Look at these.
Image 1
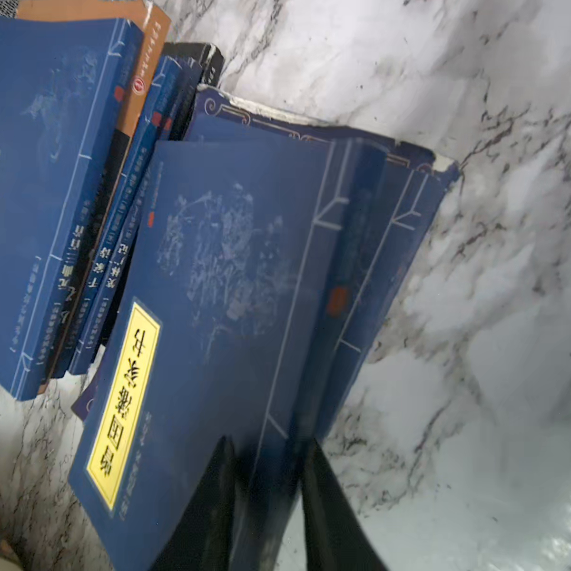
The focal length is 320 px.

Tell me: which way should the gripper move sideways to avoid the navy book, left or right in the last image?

right

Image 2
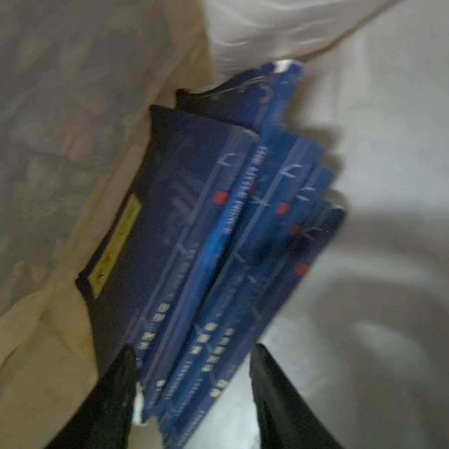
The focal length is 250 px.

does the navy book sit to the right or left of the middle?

left

